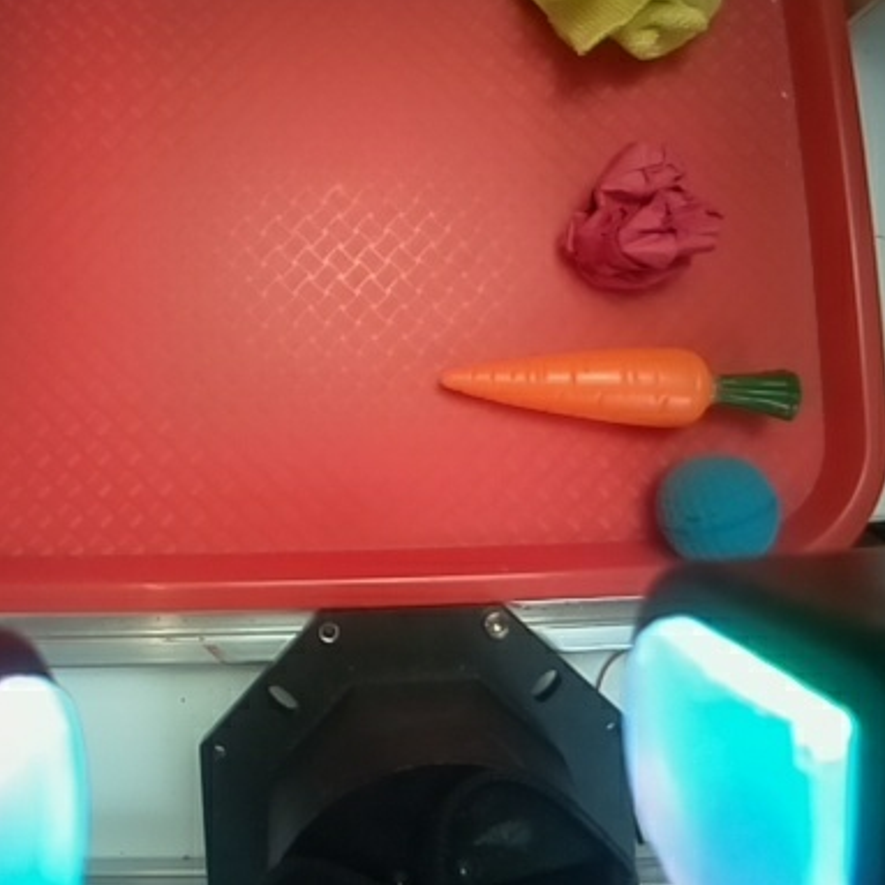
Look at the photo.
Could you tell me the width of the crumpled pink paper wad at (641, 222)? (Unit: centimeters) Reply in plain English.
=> The crumpled pink paper wad at (641, 222) measures 5.0 cm across.
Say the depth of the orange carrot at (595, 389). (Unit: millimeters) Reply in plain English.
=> The camera is separated from the orange carrot at (595, 389) by 270 mm.
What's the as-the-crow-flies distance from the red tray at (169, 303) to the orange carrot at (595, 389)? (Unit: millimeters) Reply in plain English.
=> The direct distance between the red tray at (169, 303) and the orange carrot at (595, 389) works out to 160 mm.
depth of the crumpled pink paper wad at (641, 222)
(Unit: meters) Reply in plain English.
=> From the viewpoint of this photo, the crumpled pink paper wad at (641, 222) is 0.256 m away.
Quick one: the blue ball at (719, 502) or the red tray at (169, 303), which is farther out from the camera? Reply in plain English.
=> Looking at the red tray at (169, 303) and the blue ball at (719, 502), the one further back is the red tray.
